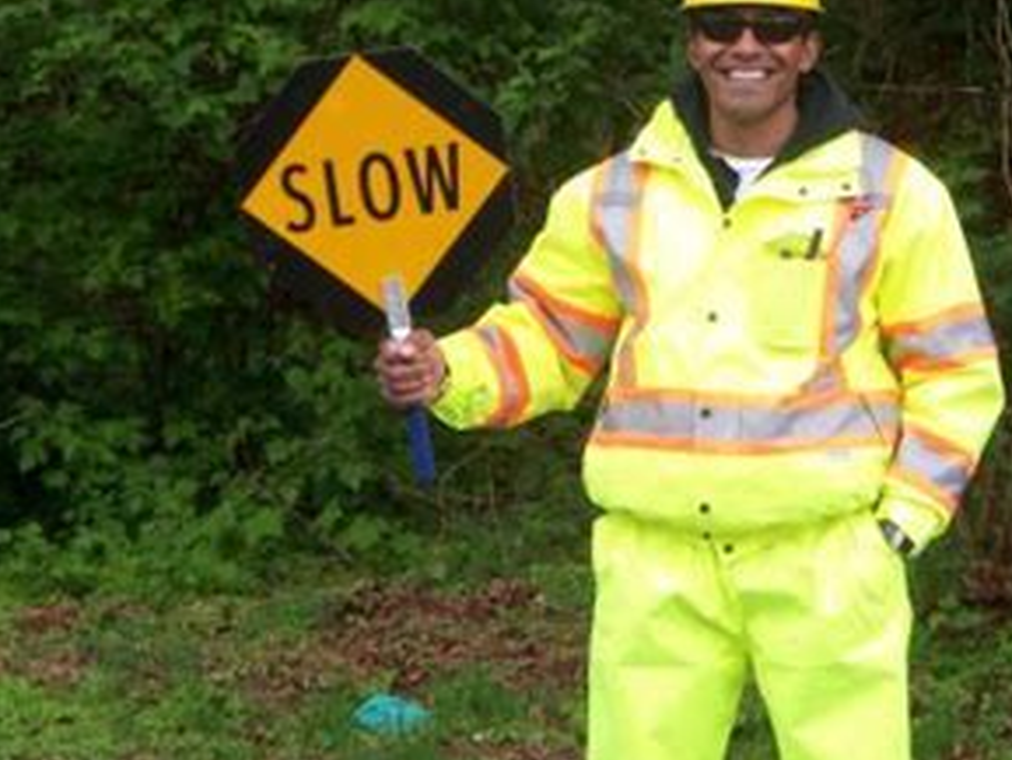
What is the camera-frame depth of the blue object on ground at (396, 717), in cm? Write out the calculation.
Opposite edges: (353, 714), (429, 714)
Actual span across the view ≈ 20.5 cm
Span in the image = 429 - 353 = 76 px
Focal length ≈ 3300 px
Depth = focal length · actual span / span in the image = 3300 · 20.5 / 76 = 890.1 cm
